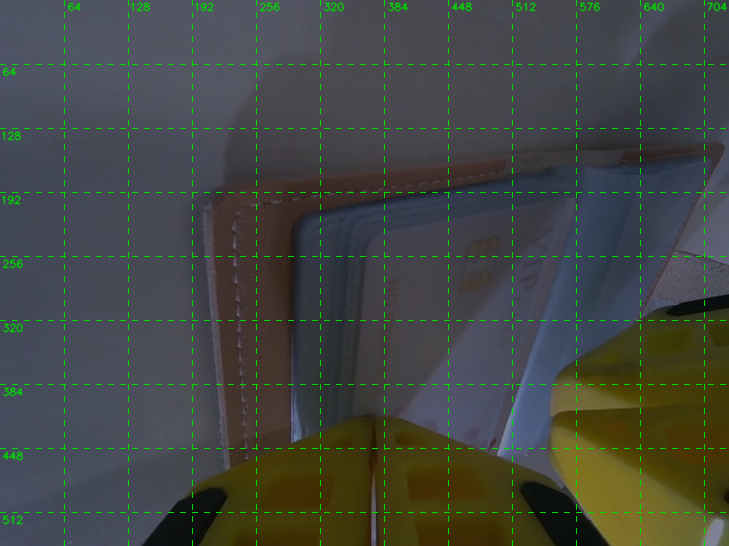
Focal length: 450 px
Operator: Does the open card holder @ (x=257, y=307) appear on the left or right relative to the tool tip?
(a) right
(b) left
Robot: (b)
